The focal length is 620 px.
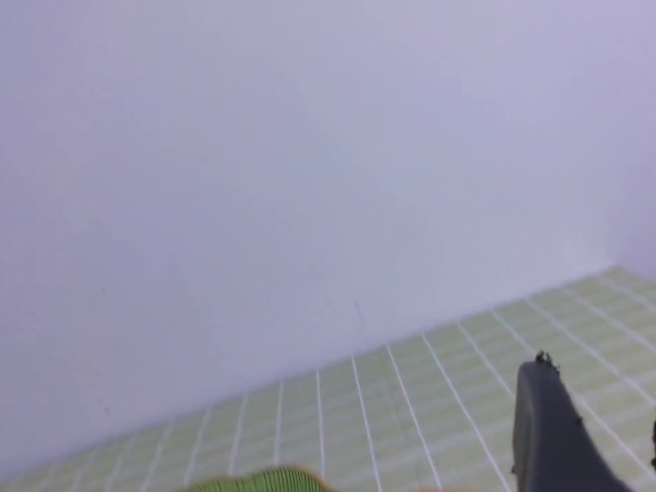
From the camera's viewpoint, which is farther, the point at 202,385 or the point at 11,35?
the point at 202,385

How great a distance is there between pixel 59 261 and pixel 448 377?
45.9 cm

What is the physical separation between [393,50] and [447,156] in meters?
0.135

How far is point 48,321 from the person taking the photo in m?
0.748

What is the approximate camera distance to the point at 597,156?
29.35 inches

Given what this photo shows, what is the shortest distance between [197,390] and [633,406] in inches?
20.07

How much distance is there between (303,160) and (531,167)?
277 millimetres

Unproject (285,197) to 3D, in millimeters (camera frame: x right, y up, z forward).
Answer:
(-49, 57, 726)

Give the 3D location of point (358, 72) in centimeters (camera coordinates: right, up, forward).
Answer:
(3.4, 19.2, 68.9)

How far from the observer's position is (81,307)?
0.746 metres

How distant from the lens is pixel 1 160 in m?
0.690

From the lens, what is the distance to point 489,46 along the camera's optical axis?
69.2 centimetres

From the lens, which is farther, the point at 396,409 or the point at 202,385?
the point at 202,385

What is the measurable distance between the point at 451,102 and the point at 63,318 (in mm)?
517

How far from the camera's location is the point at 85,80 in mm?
671

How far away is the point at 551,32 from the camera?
2.276 feet

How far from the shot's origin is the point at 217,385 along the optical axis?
2.601 ft

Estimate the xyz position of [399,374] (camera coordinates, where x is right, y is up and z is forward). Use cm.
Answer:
(8.5, -15.4, 73.2)

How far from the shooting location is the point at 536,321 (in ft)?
2.452

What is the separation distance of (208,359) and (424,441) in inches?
12.47
